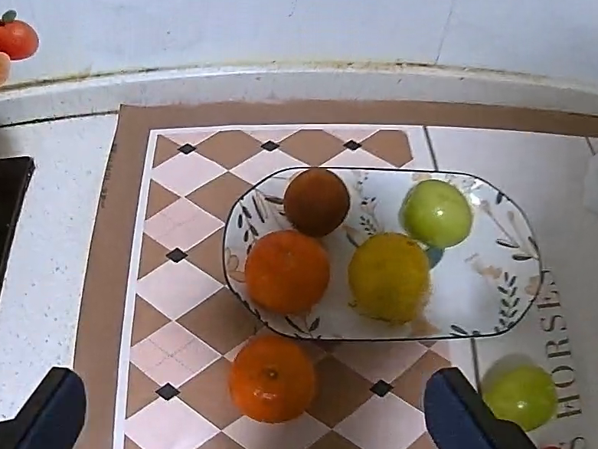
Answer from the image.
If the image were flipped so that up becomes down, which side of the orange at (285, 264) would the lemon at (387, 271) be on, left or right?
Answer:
Right.
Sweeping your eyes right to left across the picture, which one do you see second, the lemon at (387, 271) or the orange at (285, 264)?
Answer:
The orange.
